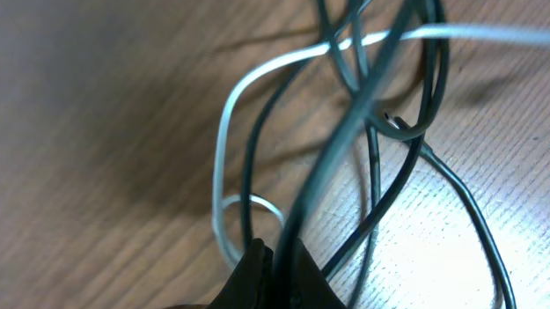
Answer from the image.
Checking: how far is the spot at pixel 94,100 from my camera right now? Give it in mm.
The spot at pixel 94,100 sits about 164 mm away.
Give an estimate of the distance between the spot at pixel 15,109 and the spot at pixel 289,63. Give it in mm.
About 162 mm, straight-line.
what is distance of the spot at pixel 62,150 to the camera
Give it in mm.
The spot at pixel 62,150 sits about 167 mm away.
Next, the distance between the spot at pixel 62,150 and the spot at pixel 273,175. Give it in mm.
Roughly 124 mm in a straight line.
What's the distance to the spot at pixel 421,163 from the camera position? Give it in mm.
About 153 mm.
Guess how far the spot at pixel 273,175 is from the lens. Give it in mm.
Somewhere near 159 mm.
